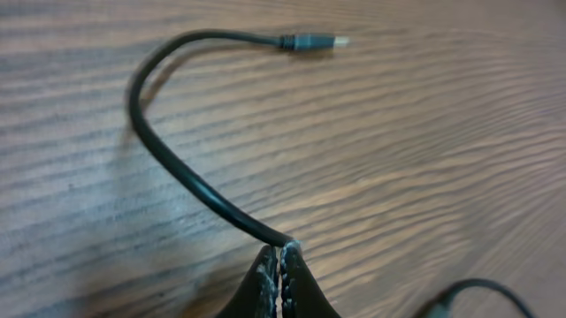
Which object, the surface at <263, 164> or the surface at <544, 291>, has more distance to the camera? Reply in plain English.
Answer: Looking at the surface at <263, 164> and the surface at <544, 291>, the one further back is the surface at <544, 291>.
Going by depth from the camera, is the surface at <57, 243> the nearer one relative to the surface at <119, 66>?
Answer: Yes
From the camera, how far is the surface at <357, 231>? Reply in plain English.
Answer: The range from the camera to the surface at <357, 231> is 16.9 centimetres.
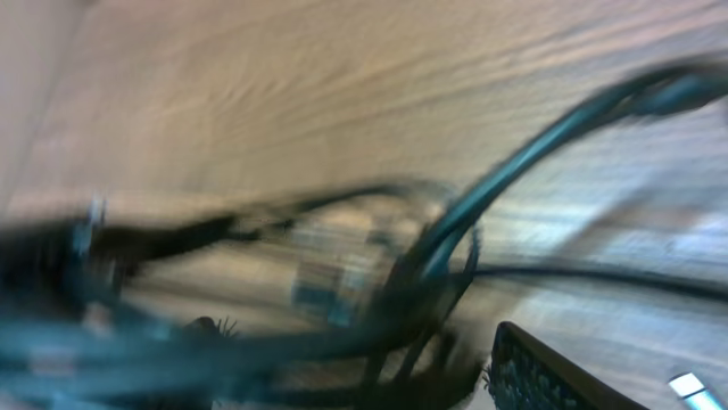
Which object, the surface at <554, 52> or the surface at <275, 129>, has more distance to the camera? Reply in plain English.
Answer: Looking at the surface at <554, 52> and the surface at <275, 129>, the one further back is the surface at <275, 129>.
Going by depth from the camera, is the surface at <332, 26> the nearer one relative to the surface at <568, 216>?
Answer: No
From the camera, how far is the surface at <413, 139>? Reply in plain English.
Answer: The range from the camera to the surface at <413, 139> is 27.1 centimetres.
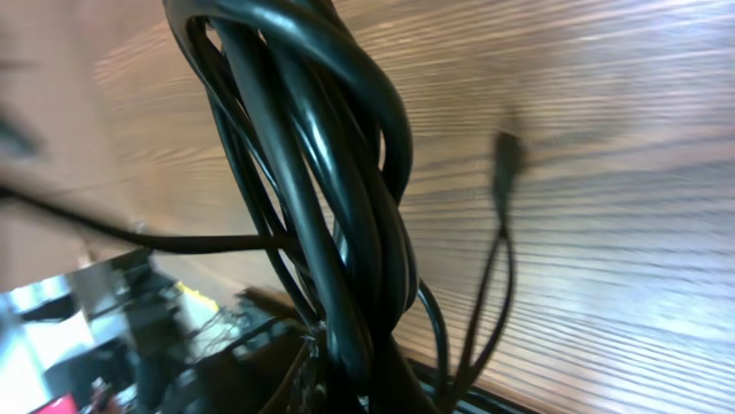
Which object, the surface at <629, 240> or the surface at <492, 273>, has more distance to the camera? Reply in plain English.
Answer: Looking at the surface at <629, 240> and the surface at <492, 273>, the one further back is the surface at <492, 273>.
Going by depth from the camera, is the surface at <329, 87> the nearer one relative to the surface at <538, 255>?
Answer: Yes
From the camera, how far is the surface at <710, 41>? Reply in plain English.
Answer: The range from the camera to the surface at <710, 41> is 15.9 centimetres.
